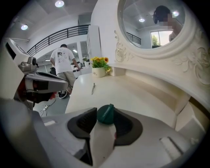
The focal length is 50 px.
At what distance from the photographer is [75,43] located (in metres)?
2.303

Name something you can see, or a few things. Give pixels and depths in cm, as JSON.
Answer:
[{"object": "thin silver stick", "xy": [93, 88], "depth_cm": 24.3}, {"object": "green cap", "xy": [105, 114], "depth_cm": 10.2}]

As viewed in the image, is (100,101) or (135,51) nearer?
(100,101)

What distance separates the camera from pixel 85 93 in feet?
0.699

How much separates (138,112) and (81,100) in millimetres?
188

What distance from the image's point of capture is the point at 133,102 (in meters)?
0.141

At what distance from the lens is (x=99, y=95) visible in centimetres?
19.4

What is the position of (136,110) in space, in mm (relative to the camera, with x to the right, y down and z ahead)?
(83, 72, 113)

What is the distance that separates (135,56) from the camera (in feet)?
0.875

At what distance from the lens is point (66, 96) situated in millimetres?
1410

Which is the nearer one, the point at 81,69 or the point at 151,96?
the point at 151,96

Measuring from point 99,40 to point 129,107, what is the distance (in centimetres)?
147.4

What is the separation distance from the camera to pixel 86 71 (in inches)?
47.50

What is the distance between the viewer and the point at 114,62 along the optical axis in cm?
49.4

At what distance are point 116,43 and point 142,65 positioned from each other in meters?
0.322

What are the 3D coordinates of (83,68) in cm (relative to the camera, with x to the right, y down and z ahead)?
(-62.0, -43.5, 126.6)

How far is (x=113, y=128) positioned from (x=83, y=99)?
141mm

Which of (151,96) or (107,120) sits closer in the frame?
(107,120)
